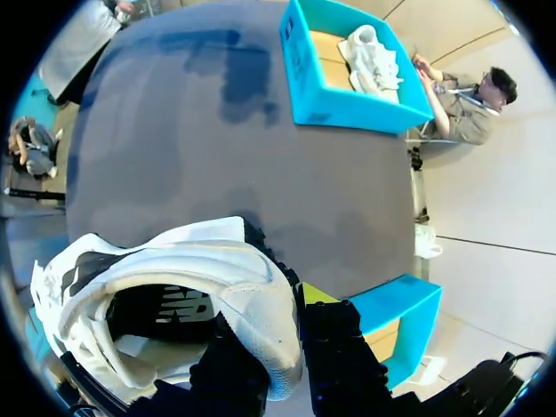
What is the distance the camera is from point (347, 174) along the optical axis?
1.273 ft

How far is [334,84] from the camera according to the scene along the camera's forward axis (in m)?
0.378

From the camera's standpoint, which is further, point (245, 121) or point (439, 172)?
point (439, 172)

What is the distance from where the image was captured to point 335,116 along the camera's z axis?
32.9cm

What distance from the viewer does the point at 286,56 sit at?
13.46 inches

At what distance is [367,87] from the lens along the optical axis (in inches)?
13.63

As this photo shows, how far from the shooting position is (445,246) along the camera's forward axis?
43.77 inches

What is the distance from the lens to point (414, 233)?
434mm

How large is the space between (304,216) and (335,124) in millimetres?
213

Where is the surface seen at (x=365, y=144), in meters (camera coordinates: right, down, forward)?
(0.207, -0.156, 0.398)

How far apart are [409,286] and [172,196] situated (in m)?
0.579

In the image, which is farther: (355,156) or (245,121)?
(355,156)

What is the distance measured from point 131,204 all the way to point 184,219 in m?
0.133

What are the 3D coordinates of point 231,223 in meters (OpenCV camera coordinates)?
(-0.034, 0.011, 0.133)

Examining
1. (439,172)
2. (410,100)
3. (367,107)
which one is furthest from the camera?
(439,172)

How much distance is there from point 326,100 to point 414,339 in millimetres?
678

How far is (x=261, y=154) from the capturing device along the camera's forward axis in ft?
1.158

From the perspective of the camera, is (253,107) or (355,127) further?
(355,127)

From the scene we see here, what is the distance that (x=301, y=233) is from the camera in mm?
369

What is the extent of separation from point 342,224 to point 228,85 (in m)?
0.396

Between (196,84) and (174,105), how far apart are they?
0.068 m

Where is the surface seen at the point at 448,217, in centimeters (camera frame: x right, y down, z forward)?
(138.2, 5.7, 105.1)

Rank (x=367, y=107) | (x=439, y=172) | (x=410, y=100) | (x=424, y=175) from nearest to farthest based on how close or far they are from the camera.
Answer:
(x=367, y=107) → (x=410, y=100) → (x=439, y=172) → (x=424, y=175)
